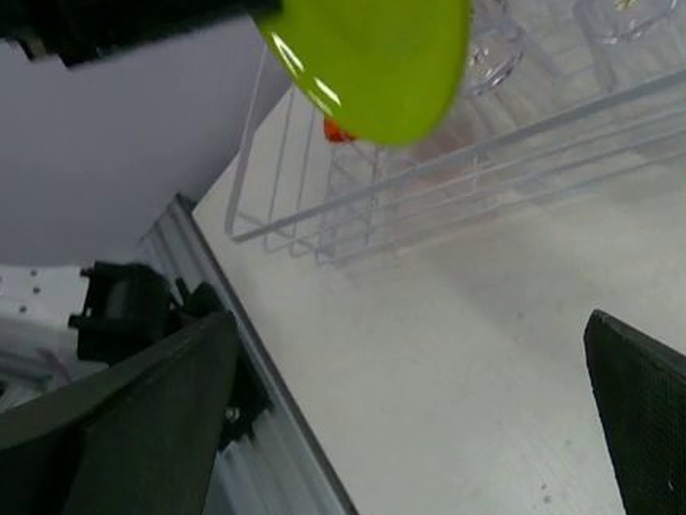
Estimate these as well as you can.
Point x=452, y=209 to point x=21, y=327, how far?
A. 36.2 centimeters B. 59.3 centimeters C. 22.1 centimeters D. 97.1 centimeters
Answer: A
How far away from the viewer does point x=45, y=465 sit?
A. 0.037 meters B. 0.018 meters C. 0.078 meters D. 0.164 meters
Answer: C
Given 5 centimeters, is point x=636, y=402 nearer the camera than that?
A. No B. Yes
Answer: A
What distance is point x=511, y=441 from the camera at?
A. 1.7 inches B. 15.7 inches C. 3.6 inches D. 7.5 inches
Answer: B
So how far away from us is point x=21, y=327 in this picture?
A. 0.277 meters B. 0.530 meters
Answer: B
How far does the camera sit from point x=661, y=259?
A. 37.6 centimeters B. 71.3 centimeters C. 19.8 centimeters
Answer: A
